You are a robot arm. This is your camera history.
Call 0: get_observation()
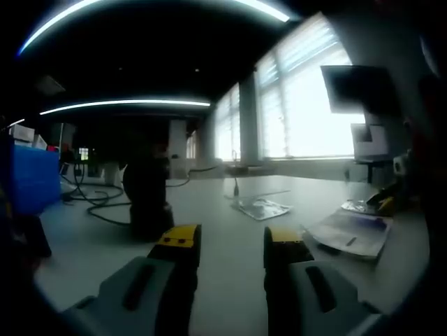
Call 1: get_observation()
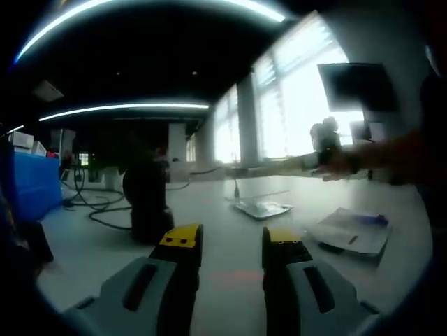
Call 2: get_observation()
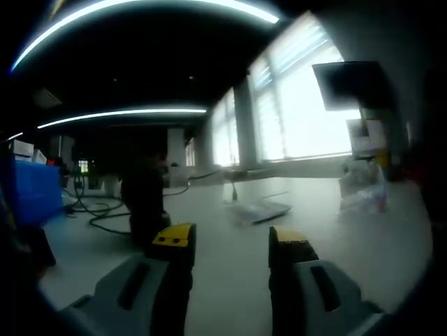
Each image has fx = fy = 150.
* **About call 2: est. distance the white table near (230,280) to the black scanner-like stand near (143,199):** 19.9 cm
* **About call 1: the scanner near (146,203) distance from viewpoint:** 23.1 cm
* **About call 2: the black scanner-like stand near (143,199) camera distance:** 23.4 cm
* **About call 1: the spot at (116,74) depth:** 164.6 cm
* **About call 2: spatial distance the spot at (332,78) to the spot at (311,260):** 107.7 cm
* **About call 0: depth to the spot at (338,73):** 73.2 cm
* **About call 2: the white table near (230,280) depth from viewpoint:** 15.6 cm
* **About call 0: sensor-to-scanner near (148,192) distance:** 23.4 cm
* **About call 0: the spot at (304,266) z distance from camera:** 6.3 cm
